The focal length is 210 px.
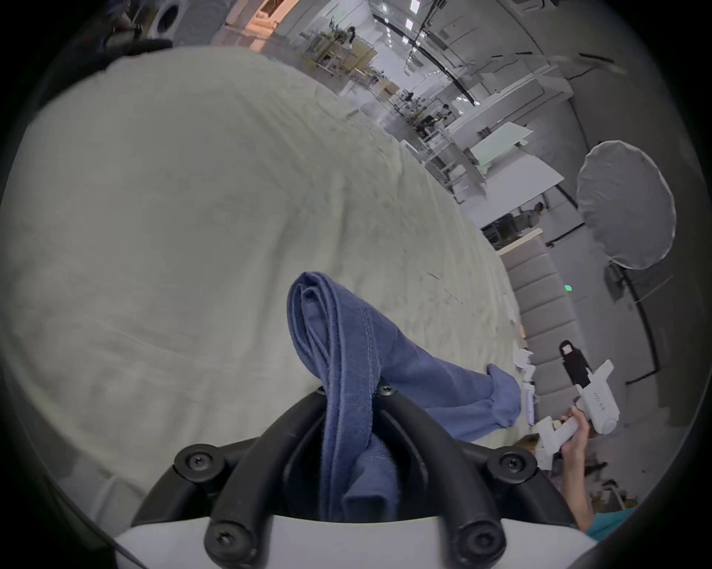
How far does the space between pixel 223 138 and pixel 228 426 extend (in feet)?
1.213

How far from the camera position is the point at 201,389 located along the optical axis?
12.5 centimetres

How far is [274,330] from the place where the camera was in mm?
188

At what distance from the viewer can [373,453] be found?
70 mm

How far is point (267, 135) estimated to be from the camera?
0.297m

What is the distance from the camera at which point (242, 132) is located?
0.854ft

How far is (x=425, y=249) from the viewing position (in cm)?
47.9

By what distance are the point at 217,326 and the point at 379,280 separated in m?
0.229

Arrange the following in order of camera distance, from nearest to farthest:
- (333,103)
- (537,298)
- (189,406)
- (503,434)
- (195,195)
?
(189,406), (195,195), (503,434), (333,103), (537,298)

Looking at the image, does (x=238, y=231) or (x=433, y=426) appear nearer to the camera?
(x=433, y=426)

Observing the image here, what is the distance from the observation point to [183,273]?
149mm

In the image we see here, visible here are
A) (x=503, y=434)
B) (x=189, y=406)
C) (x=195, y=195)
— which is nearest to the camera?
(x=189, y=406)

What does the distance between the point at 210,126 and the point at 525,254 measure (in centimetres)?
164.9

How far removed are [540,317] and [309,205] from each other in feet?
4.278

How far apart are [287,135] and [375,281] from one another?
0.335 metres

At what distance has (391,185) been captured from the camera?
52.5cm

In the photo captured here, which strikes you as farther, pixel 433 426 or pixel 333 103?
pixel 333 103

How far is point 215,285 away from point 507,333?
951 mm

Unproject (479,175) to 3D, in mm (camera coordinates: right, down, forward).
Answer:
(2064, -1853, 2832)

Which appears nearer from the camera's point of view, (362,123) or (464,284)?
(464,284)

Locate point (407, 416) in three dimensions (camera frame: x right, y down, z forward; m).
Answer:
(0.020, 0.050, 0.070)

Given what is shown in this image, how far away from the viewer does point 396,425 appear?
67 millimetres

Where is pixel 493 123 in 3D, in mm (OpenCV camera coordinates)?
(3548, -4202, 3629)
